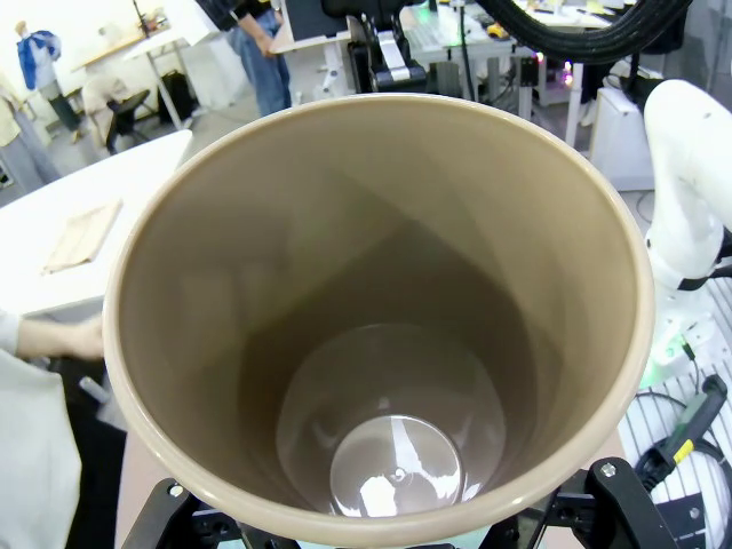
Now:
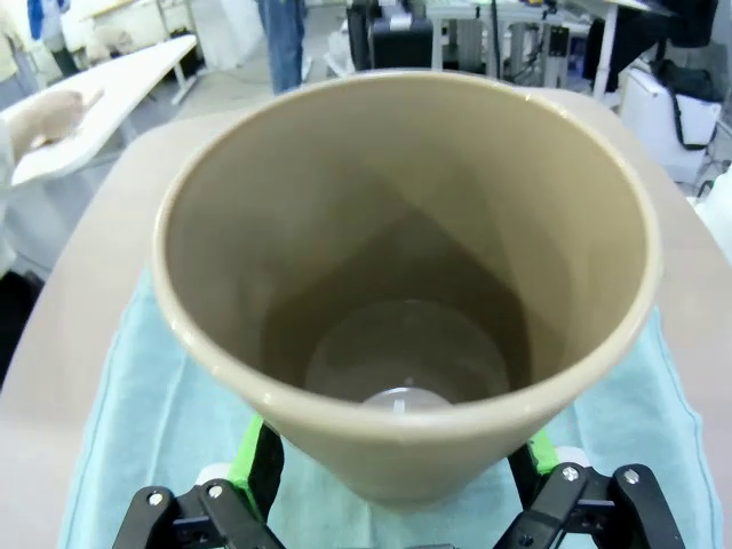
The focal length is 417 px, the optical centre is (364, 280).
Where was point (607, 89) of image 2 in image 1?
[583, 104]
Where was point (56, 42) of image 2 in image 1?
[51, 90]
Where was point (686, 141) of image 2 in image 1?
hidden
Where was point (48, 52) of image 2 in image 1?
[44, 99]
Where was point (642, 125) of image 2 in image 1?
[615, 143]
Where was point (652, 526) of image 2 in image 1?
on the gripper
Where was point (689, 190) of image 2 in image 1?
hidden
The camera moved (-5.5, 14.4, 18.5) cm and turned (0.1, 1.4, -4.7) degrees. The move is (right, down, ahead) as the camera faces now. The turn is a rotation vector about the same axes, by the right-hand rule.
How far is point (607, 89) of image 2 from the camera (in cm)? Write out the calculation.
Same point in image 1: (583, 104)
Lens distortion: too large to triangulate
Depth by eye ≈ 177.0 cm
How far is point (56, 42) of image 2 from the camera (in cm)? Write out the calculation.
Same point in image 1: (51, 90)
Lens distortion: too large to triangulate
Depth by eye ≈ 257.6 cm
